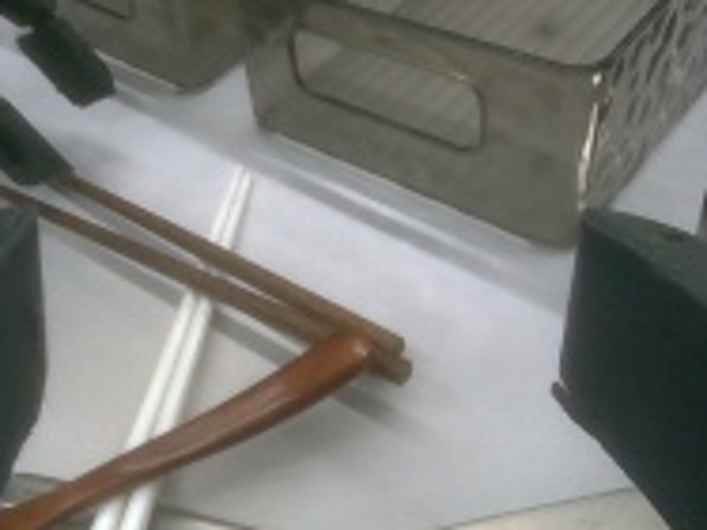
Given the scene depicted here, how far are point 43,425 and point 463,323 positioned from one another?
0.14 meters

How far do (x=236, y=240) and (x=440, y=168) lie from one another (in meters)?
0.08

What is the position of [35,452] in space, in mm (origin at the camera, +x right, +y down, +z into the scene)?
(-101, 60, 254)

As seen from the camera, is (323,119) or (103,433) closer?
(103,433)

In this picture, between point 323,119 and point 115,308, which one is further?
point 323,119

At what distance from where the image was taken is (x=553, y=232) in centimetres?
29.5

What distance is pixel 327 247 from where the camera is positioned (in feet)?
1.01

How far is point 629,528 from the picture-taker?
21.7 centimetres

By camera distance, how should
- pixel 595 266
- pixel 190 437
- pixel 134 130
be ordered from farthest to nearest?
1. pixel 134 130
2. pixel 190 437
3. pixel 595 266

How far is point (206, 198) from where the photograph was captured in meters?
0.33

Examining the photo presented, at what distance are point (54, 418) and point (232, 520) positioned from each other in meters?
0.07

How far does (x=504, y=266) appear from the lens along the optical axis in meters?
0.30

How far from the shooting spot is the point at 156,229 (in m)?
0.32

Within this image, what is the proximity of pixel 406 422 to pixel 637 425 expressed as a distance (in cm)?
16.4

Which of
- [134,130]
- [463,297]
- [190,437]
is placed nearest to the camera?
[190,437]

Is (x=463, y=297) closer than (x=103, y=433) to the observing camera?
No

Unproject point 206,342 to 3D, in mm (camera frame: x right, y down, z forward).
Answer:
(-51, 27, 282)

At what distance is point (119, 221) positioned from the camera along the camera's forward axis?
327 mm

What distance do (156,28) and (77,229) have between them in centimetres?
10.8

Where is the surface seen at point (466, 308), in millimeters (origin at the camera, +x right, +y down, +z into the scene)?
(37, 14, 286)

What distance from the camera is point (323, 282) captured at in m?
0.30

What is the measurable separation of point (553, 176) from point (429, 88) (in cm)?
8.3

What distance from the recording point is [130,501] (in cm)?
22.7
